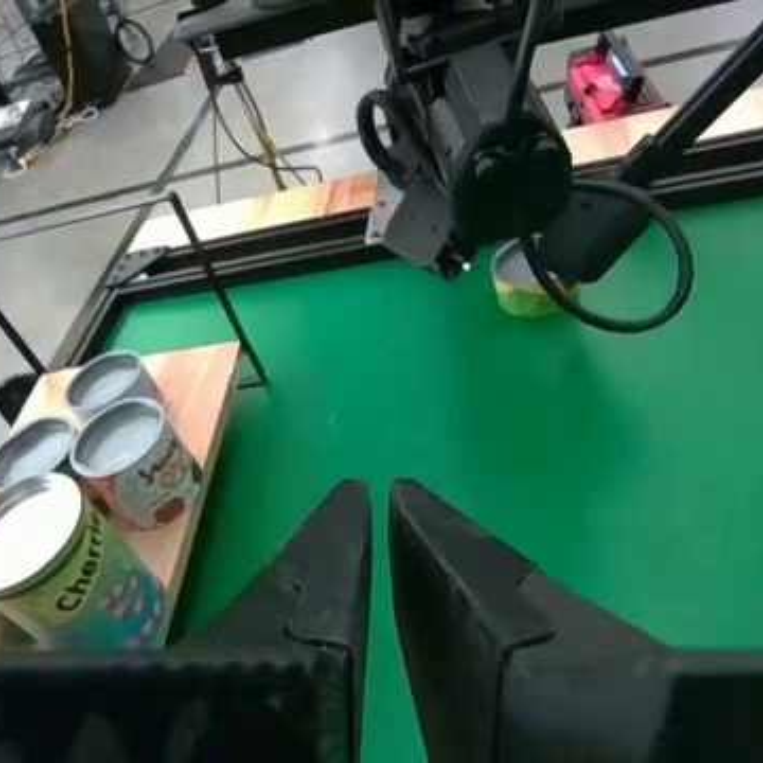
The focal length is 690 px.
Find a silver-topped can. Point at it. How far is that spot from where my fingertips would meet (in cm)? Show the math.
Where the fingertips would meet: at (379, 508), depth: about 11.0 cm
Silver-topped can: at (136, 467), depth: about 40.7 cm
Forward = object depth - fingertip depth = 40.7 - 11.0 = 29.7 cm
Right of the fingertips: about -11.6 cm
Down from the fingertips: about 2.8 cm
Distance = sqrt(forward^2 + right^2 + down^2) = sqrt(29.7^2 + (-11.6)^2 + 2.8^2) = 32.0 cm
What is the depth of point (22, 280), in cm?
299.6
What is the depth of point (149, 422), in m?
0.432
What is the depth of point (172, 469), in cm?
42.9
